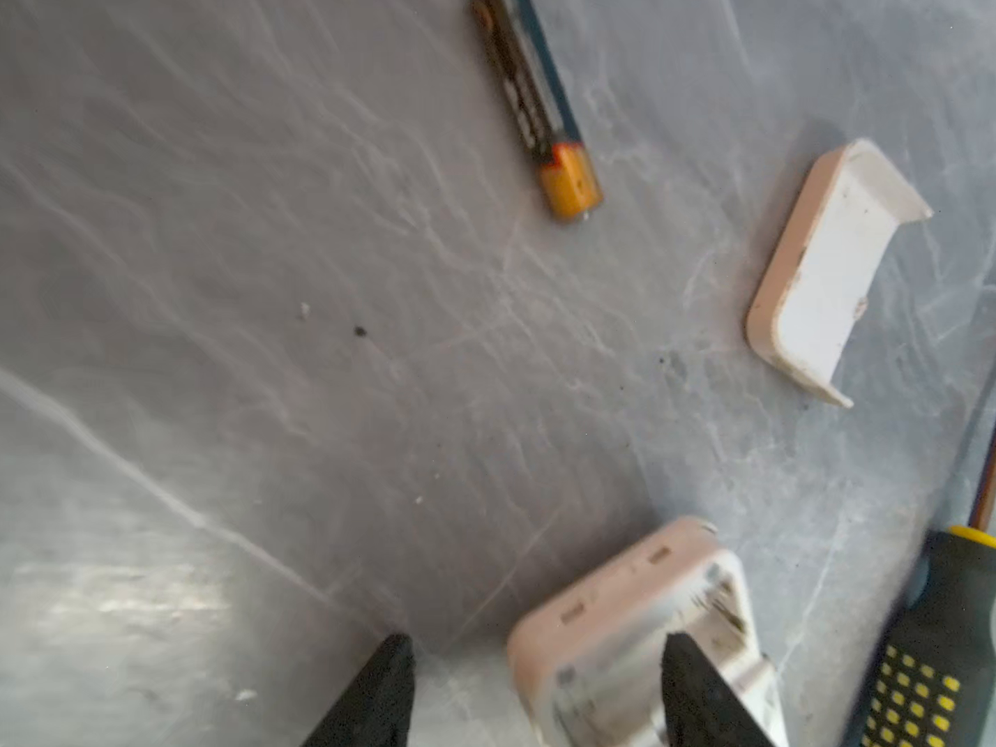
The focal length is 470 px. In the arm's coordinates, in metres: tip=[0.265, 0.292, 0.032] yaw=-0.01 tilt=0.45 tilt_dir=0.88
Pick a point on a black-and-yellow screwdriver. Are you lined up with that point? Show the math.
Black-and-yellow screwdriver: at (935, 669)
Spot straight below the gripper: (530, 659)
Error right in the picture ≈ 0.134 m
Error up in the picture ≈ -0.037 m
Picture right, in the arm's axes = (cos(yaw), sin(yaw)) = (cos(-0.01), sin(-0.01)) = (1.000, -0.010)
Picture up, in the arm's axes = (-sin(yaw), cos(yaw)) = (0.010, 1.000)
Move = error right * picture right + error up * picture up = 0.134 * (1.000, -0.010) + (-0.037) * (0.010, 1.000) = (0.134, -0.038) m
Target = tip + move = (0.265, 0.292) + (0.134, -0.038) = (0.399, 0.254) m
Length of the move = sqrt(0.134^2 + (-0.038)^2) = 0.139 m
Lined up (within 0.02 m)? 0.139 >= 0.02, so no
